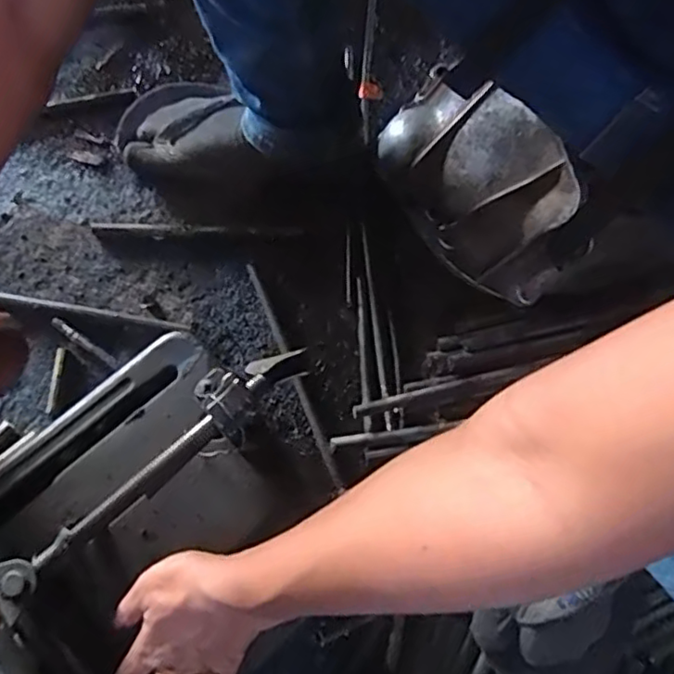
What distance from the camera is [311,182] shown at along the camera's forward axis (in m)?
0.642

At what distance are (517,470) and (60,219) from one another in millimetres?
530

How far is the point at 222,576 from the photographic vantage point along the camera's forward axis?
39.5 cm

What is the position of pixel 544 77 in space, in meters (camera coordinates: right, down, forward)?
(0.139, -0.179, 0.421)

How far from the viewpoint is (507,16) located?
0.391 meters

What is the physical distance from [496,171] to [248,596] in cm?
41.0

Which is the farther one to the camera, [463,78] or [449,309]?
[449,309]

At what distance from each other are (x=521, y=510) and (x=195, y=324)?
418 millimetres

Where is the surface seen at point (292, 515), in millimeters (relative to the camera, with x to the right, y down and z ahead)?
(-41, 150, 538)

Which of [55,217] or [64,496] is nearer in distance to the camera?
[64,496]

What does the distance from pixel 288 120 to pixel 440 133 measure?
158 millimetres

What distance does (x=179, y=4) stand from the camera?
0.678m

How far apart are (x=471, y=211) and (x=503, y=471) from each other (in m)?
0.373

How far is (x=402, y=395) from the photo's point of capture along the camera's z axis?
0.595m

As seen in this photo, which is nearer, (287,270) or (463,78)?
(463,78)

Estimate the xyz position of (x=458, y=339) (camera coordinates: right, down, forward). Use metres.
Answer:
(0.114, -0.001, 0.612)

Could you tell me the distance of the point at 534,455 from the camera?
25.6cm

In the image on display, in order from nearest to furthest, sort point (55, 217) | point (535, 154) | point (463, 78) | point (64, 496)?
point (463, 78)
point (64, 496)
point (535, 154)
point (55, 217)

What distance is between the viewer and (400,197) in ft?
2.127

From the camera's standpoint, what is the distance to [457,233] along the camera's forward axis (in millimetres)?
623

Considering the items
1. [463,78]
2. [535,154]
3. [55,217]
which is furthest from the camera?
[55,217]

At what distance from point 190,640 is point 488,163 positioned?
0.458 metres

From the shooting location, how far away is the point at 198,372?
0.531 metres
